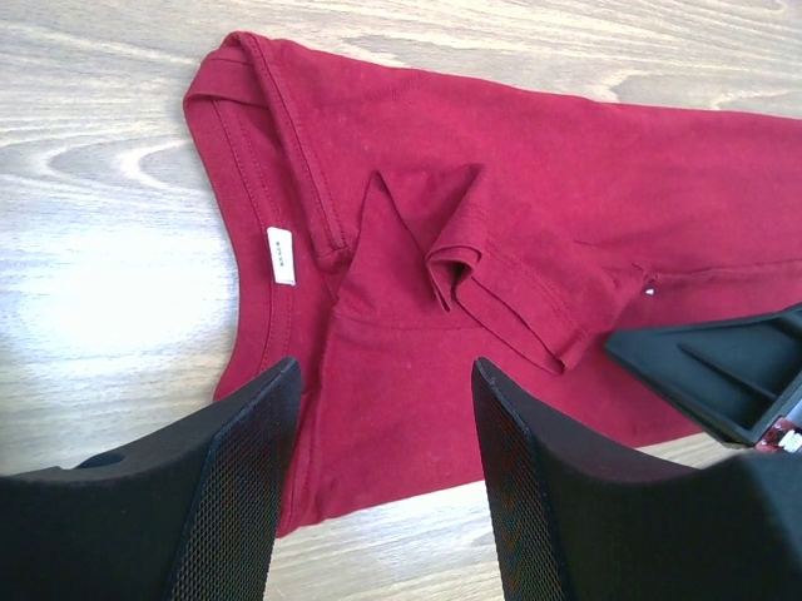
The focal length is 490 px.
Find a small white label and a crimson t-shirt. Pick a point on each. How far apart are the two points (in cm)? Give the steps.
Small white label: at (280, 238), depth: about 23.7 cm
Crimson t-shirt: at (469, 218), depth: about 24.7 cm
Difference in the image plane: about 9.3 cm
Depth difference = 24.7 - 23.7 = 1.0 cm
Distance = sqrt(difference in the image plane^2 + depth difference^2) = sqrt(9.3^2 + 1.0^2) = 9.4 cm
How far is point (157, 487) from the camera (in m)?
0.06
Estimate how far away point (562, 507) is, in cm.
6.4
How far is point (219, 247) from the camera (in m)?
0.24
